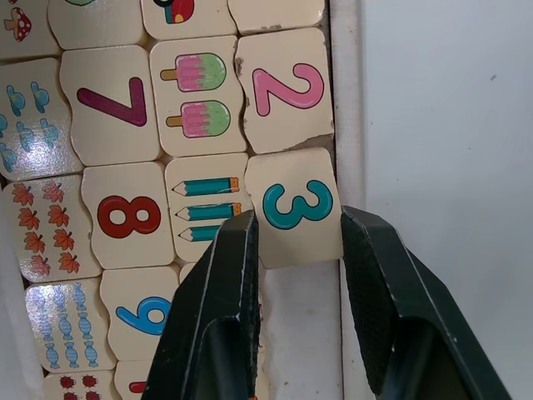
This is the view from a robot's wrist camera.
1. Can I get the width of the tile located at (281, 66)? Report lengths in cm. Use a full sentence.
For the tile located at (281, 66), the width is 2.6 centimeters.
